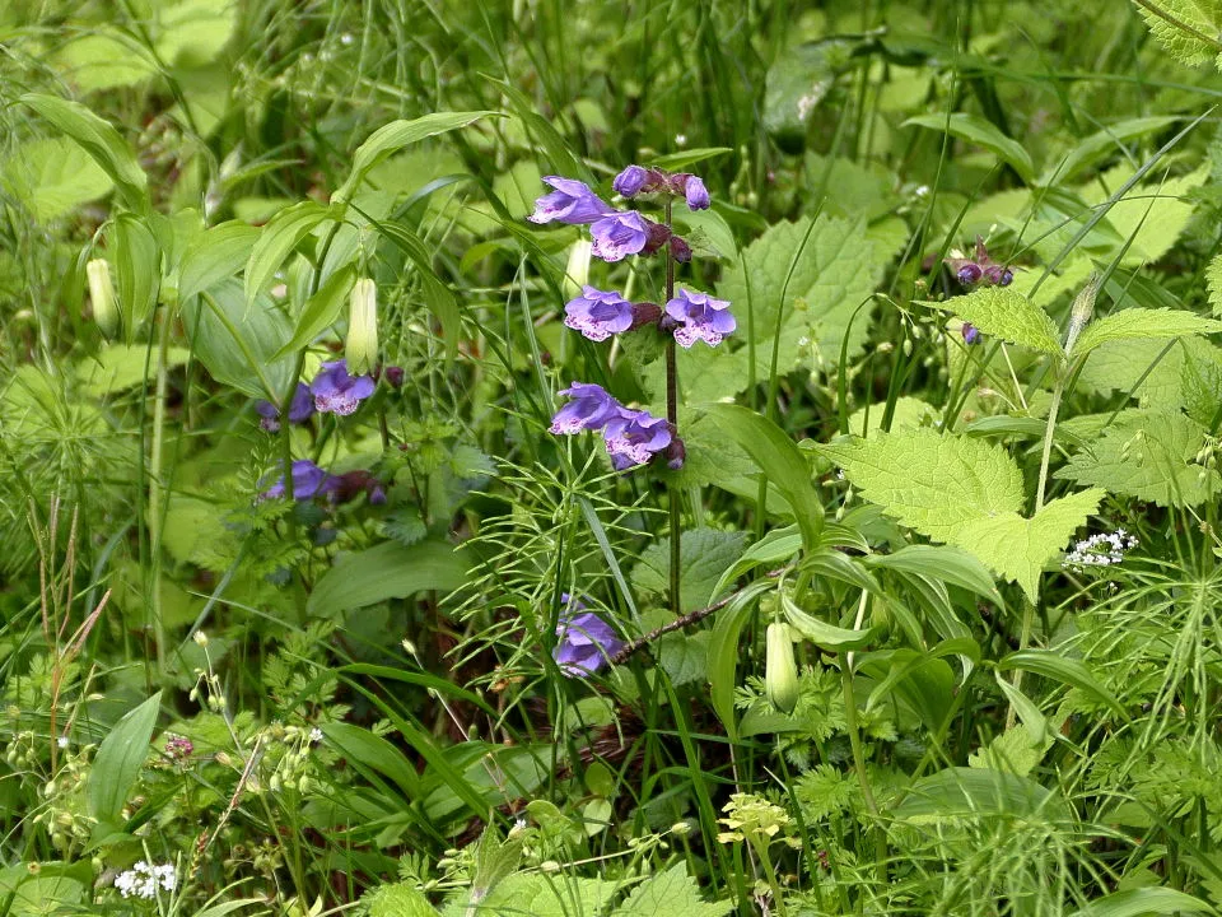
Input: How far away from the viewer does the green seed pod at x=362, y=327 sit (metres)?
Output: 0.557 metres.
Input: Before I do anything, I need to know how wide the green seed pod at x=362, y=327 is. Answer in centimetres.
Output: 0.8 centimetres.
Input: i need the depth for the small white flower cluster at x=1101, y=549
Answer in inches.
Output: 21.5 inches.
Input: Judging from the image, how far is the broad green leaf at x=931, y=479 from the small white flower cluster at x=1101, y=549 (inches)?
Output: 2.6 inches.
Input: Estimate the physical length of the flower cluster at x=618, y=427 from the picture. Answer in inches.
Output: 1.6 inches.
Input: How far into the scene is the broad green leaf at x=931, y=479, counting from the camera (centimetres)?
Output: 51.2 centimetres.
